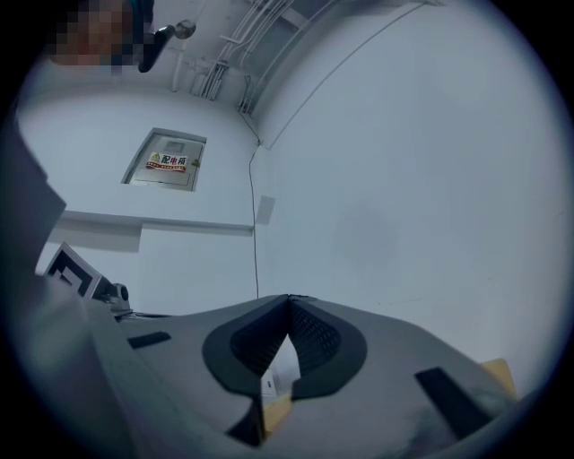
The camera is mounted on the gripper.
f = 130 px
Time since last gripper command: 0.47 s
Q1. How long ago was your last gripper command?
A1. My last gripper command was 0.47 s ago.

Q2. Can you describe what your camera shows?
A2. A fisheye view past grey and black gripper parts shows white walls, a metal panel with a Chinese sign, pipes along the ceiling, a black-and-white marker at the left and a blurred-out patch in the top-left corner.

Q3. How far does the camera sit from the labelled panel at pixel column 175, row 162 in mm?
A3. 696 mm.

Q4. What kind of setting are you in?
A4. An indoor room with white walls

